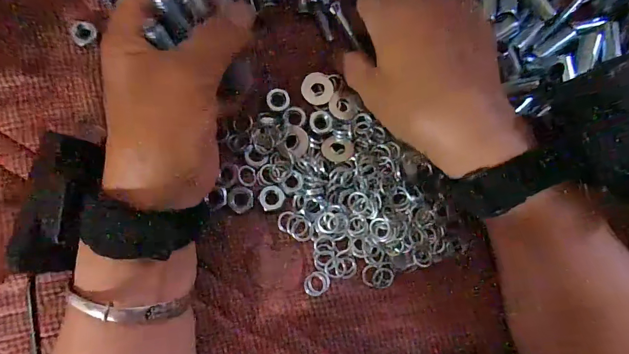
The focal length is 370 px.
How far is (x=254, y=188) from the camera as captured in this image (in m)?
0.240

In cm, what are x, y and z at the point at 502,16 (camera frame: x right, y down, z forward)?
(13.4, -11.4, 26.1)

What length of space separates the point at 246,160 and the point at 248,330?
0.109 meters

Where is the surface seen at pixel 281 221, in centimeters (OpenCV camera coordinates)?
(-2.2, 2.9, 24.0)

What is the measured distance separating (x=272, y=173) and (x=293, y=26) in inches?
4.15

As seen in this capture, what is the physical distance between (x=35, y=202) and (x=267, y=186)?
15.3 centimetres

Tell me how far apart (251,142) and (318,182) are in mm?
52

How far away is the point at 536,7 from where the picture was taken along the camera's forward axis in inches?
10.55

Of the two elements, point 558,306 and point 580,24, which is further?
point 580,24

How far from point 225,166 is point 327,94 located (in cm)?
8.6

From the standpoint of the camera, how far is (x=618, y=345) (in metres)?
0.217

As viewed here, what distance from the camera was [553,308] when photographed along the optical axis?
0.235 m

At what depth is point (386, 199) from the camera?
0.792 feet

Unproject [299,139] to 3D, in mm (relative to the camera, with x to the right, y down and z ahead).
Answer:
(-10, -25, 246)

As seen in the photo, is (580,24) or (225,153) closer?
(225,153)

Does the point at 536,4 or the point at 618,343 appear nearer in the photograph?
the point at 618,343

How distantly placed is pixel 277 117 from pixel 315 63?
4.9 cm

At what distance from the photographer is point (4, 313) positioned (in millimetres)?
219

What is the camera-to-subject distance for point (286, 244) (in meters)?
0.239

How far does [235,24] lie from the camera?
24.6cm

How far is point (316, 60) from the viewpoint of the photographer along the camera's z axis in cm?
25.9
